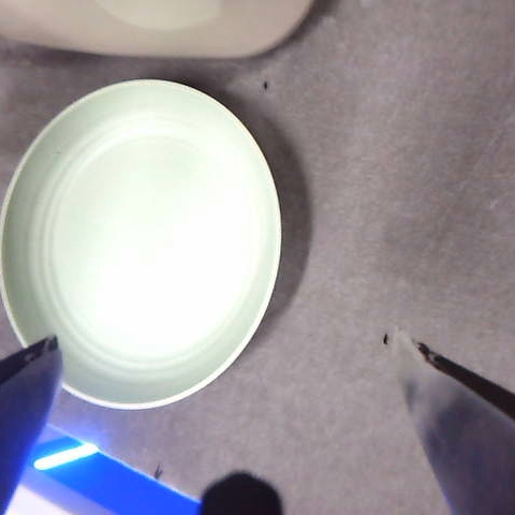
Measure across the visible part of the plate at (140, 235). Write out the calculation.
True size ≈ 19.7 cm
Edge pixels: (139, 81), (139, 408)
Size in pixels = 408 - 81 = 327 px
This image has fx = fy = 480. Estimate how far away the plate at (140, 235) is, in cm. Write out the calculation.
Distance = focal length × true size / size in pixels = 480 × 19.7 / 327 = 28.9 cm
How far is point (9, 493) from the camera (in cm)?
9.2
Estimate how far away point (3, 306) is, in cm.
35.4
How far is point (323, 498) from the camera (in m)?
0.268
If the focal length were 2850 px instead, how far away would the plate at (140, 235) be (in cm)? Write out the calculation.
Distance = focal length × true size / size in pixels = 2850 × 19.7 / 327 = 171.7 cm
